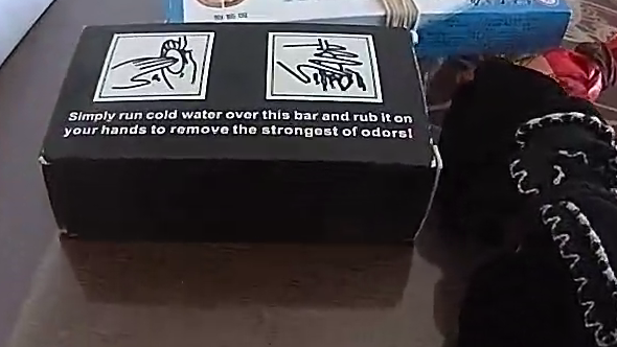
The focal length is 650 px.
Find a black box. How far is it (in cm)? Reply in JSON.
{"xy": [207, 128], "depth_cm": 15.9}
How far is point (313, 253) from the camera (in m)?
0.182
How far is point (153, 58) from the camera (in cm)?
17.3
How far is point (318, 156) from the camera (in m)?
0.158
